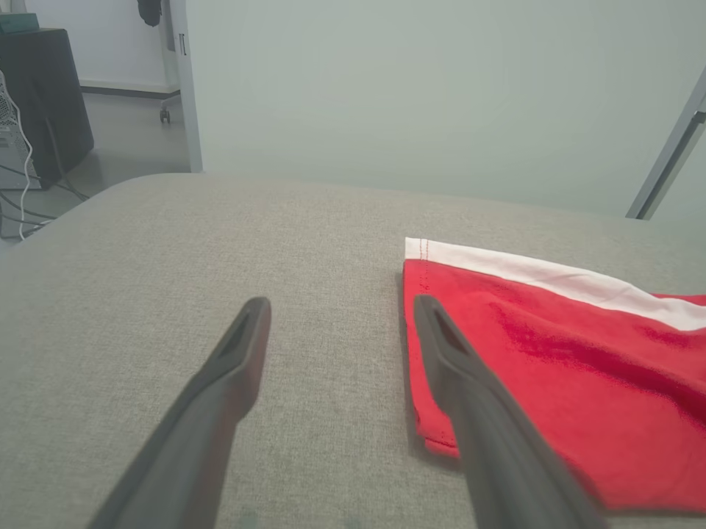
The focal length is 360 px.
The spot at (x=246, y=258) has a depth from the camera of 30 cm.
The actual distance between the spot at (x=246, y=258) and the spot at (x=282, y=389) is close to 13 cm.
In camera coordinates, the spot at (x=280, y=491) has a depth of 17 cm.
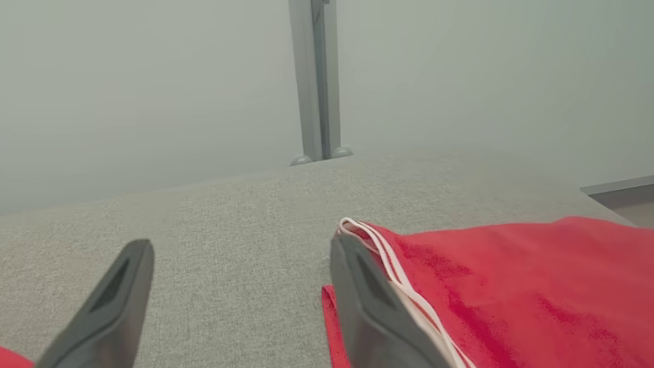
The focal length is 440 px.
The spot at (x=227, y=292) has a depth from the camera of 27 cm.
The actual distance between the spot at (x=365, y=350) and the spot at (x=158, y=227) is close to 29 cm.
In camera coordinates, the spot at (x=56, y=278) has a depth of 29 cm.
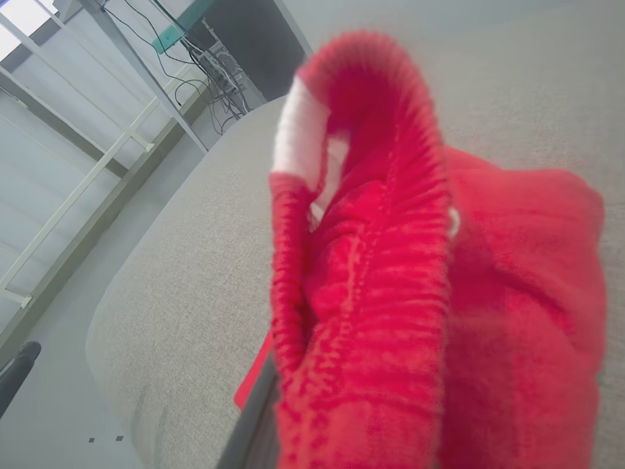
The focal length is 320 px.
The spot at (x=30, y=40) has a depth from the camera of 132 cm.
The actual distance between the spot at (x=79, y=60) and the spot at (x=228, y=385) is close to 182 cm.
In camera coordinates, the spot at (x=228, y=385) has a depth of 23 cm.
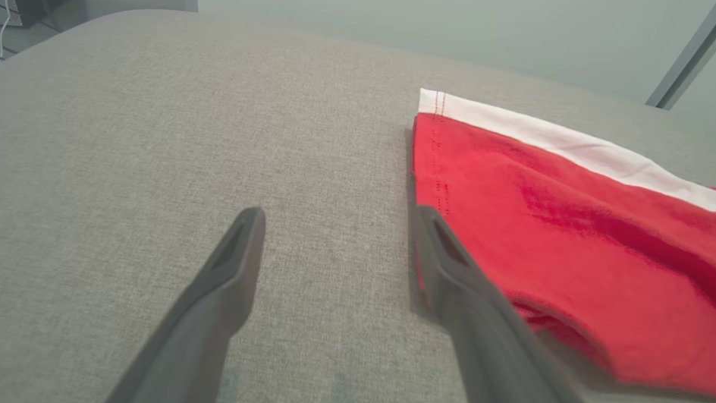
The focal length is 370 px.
The spot at (x=651, y=52) has a depth from the camera of 69 cm.
The actual distance between the spot at (x=343, y=149) and the spot at (x=46, y=235) is close to 17 cm.
In camera coordinates, the spot at (x=617, y=62) has a depth of 71 cm.
